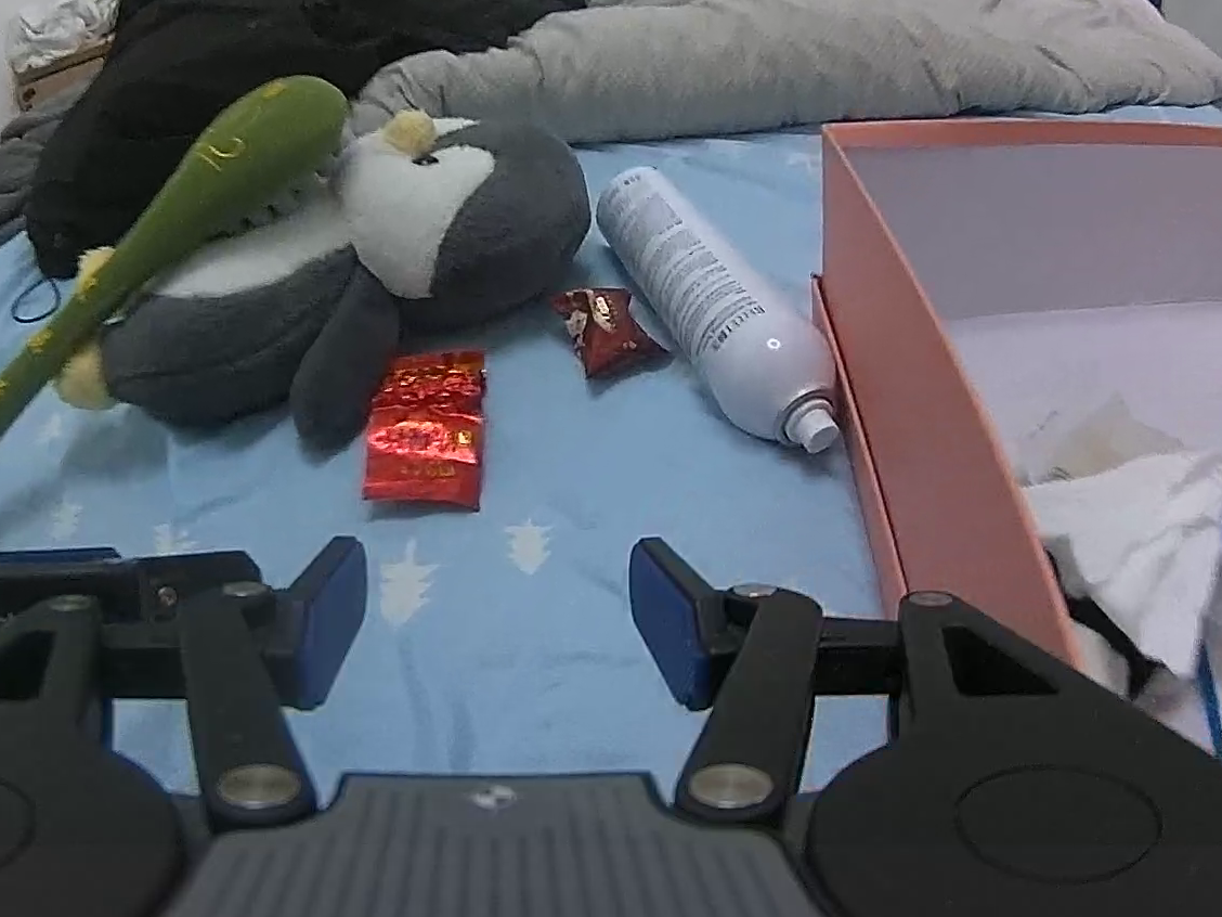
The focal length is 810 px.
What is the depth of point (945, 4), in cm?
69.5
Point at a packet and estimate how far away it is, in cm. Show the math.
Position in the image: (426, 425)
Opposite edges: (366, 425), (485, 431)
Size in the image = √((485 − 366)² + (431 − 425)²) = 119 px
Real size ≈ 5.9 cm
Depth = focal length × real size ÷ size in the image = 810 × 5.9 ÷ 119 = 40.2 cm
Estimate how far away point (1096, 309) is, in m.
0.385
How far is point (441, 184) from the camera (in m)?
0.431
